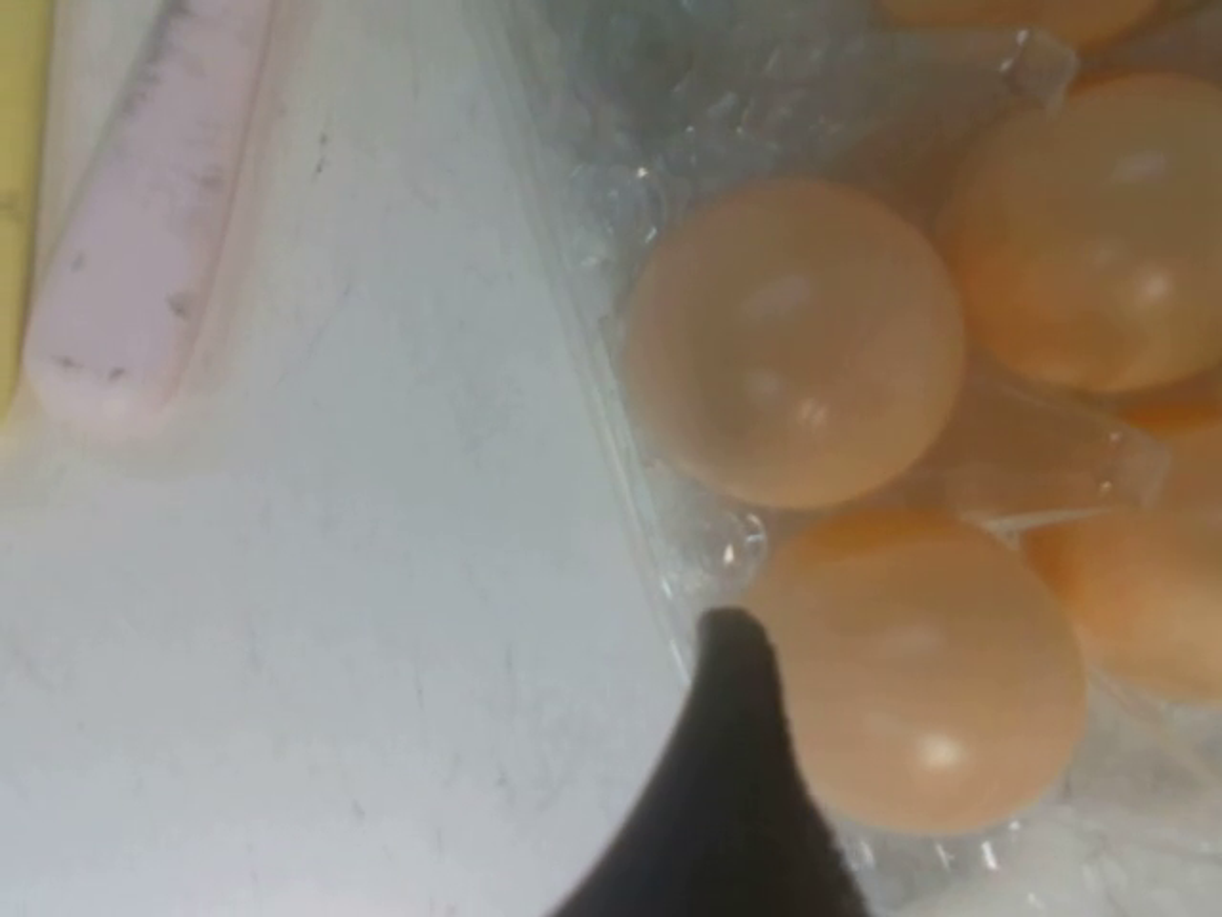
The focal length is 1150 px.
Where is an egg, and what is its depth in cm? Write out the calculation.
Position in the image: (927, 669)
Edges: (868, 508), (984, 828)
Size in pixels = √((984 - 868)² + (828 - 508)²) = 340 px
Real size ≈ 4.4 cm
Distance from the camera = focal length · real size / size in pixels = 1150 · 4.4 / 340 = 14.9 cm
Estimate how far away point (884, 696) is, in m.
0.143
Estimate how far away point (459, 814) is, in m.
0.187
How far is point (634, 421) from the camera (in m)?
0.185
